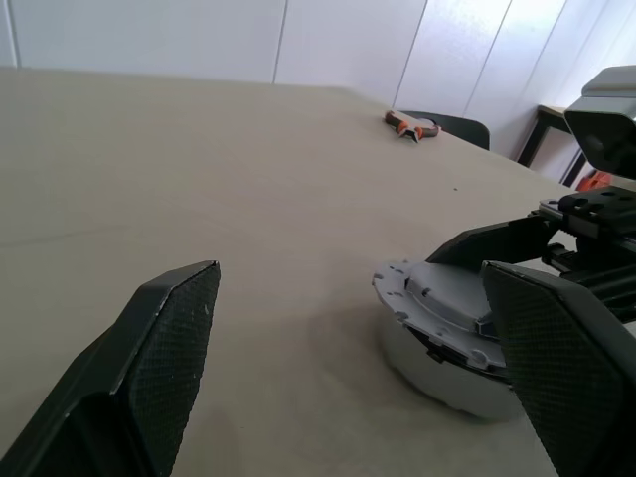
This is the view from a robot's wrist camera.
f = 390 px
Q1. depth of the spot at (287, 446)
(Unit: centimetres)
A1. 15.3 centimetres

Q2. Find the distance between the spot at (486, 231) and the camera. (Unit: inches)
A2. 8.4 inches

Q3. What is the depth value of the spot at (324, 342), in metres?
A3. 0.206 metres

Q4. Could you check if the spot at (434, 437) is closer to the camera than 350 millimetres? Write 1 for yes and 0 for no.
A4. 1

